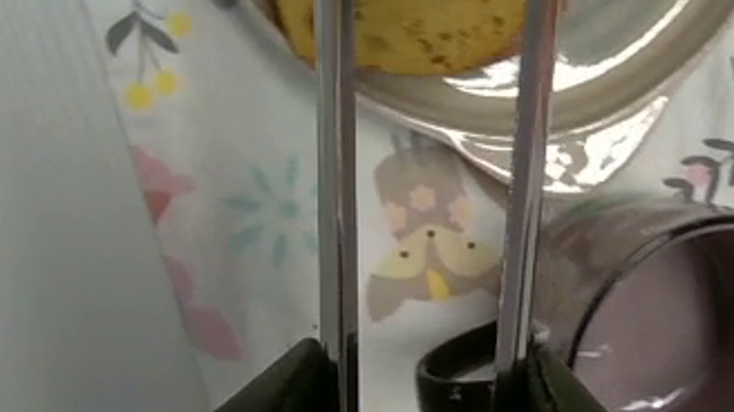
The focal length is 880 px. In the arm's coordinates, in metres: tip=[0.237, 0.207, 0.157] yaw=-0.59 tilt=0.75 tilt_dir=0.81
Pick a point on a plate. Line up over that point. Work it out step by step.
Plate: pixel (647, 12)
Where the gripper would land: (374, 252)
Error right in the picture ≈ 0.087 m
Error up in the picture ≈ 0.078 m
Picture right, in the arm's axes = (cos(yaw), sin(yaw)) = (cos(-0.59), sin(-0.59)) = (0.831, -0.556)
Picture up, in the arm's axes = (-sin(yaw), cos(yaw)) = (0.556, 0.831)
Move = error right · picture right + error up · picture up = 0.087 · (0.831, -0.556) + 0.078 · (0.556, 0.831) = (0.116, 0.016) m
New position = tip + move = (0.237, 0.207) + (0.116, 0.016) = (0.353, 0.223) m
Distance to move = √(0.116² + 0.016²) = 0.117 m
Lined up before moving (within 0.02 m)? 0.117 ≥ 0.02, so no
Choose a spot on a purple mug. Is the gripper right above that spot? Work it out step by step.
Purple mug: pixel (721, 330)
Where the gripper would land: (374, 252)
Error right in the picture ≈ 0.120 m
Error up in the picture ≈ -0.028 m
Picture right, in the arm's axes = (cos(yaw), sin(yaw)) = (cos(-0.59), sin(-0.59)) = (0.831, -0.556)
Picture up, in the arm's axes = (-sin(yaw), cos(yaw)) = (0.556, 0.831)
Move = error right · picture right + error up · picture up = 0.120 · (0.831, -0.556) + (-0.028) · (0.556, 0.831) = (0.084, -0.090) m
New position = tip + move = (0.237, 0.207) + (0.084, -0.090) = (0.321, 0.117) m
Distance to move = √(0.084² + (-0.090)²) = 0.123 m
Lined up (within 0.02 m)? 0.123 ≥ 0.02, so no
